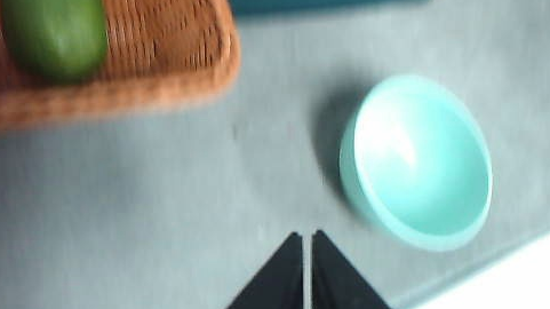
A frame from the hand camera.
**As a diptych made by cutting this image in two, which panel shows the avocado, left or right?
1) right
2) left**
2

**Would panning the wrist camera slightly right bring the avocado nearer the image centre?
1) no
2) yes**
1

